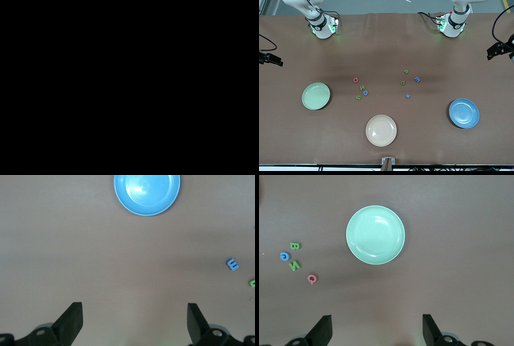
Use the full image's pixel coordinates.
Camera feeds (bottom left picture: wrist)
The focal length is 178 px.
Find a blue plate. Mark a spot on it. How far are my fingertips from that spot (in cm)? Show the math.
Where the fingertips would meet: at (134, 313), depth ≈ 16.4 cm
Blue plate: at (146, 180), depth ≈ 55.1 cm
Forward = object depth - fingertip depth = 55.1 - 16.4 = 38.7 cm
Right of the fingertips ≈ 1.4 cm
Down from the fingertips ≈ -26.3 cm
Total distance = sqrt(forward^2 + right^2 + down^2) = sqrt(38.7^2 + 1.4^2 + (-26.3)^2) = 46.8 cm
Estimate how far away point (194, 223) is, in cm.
57.3
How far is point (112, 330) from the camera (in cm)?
66.3
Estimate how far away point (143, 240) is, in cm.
59.2
